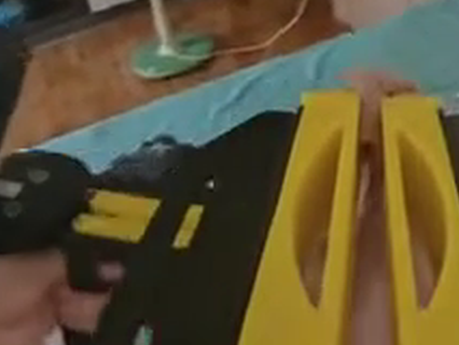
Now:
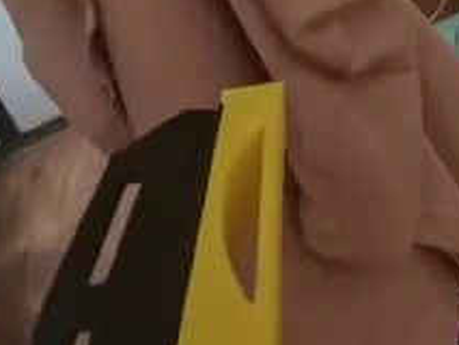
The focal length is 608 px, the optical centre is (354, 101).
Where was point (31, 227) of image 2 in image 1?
out of view
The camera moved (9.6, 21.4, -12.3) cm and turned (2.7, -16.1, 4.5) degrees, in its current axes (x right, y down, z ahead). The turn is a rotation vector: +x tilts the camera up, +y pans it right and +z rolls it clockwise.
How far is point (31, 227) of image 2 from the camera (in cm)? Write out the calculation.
In image 1: out of view, so can't triangulate
Estimated depth ≈ 345.9 cm
